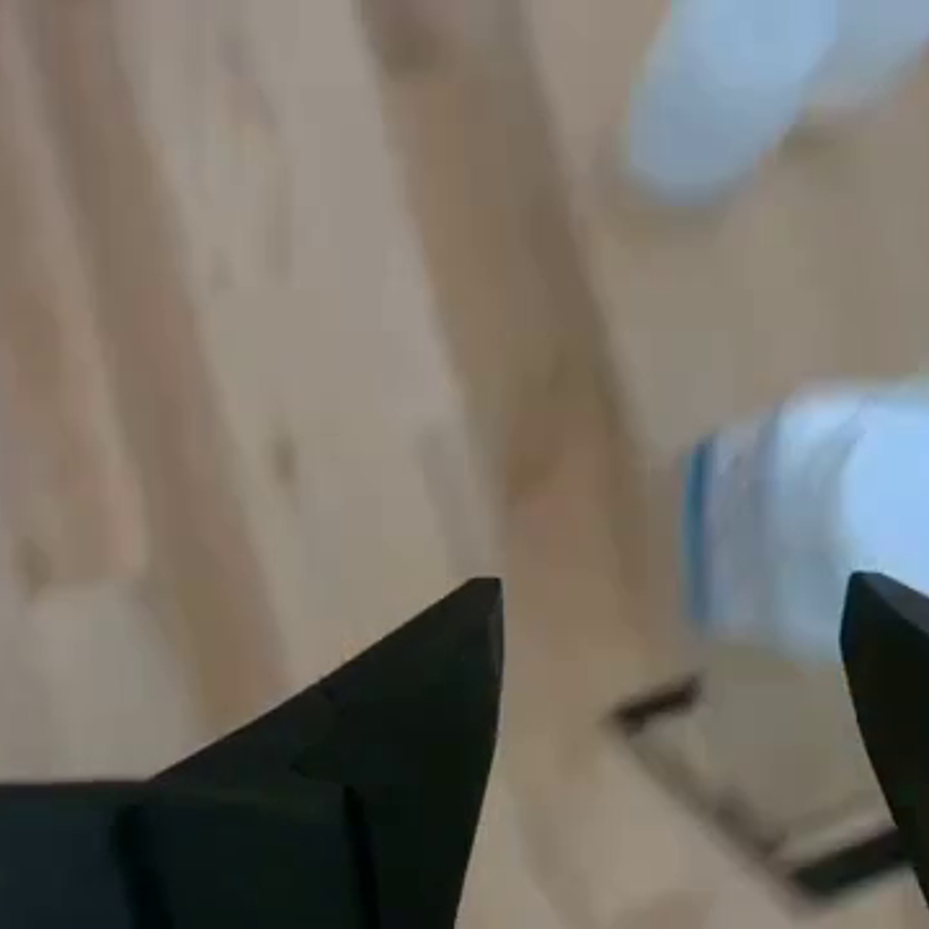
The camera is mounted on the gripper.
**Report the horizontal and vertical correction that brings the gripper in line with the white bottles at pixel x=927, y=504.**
right: 4.5 centimeters, up: 0.1 centimeters

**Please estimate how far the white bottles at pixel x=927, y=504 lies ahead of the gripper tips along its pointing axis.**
about 3.2 centimeters

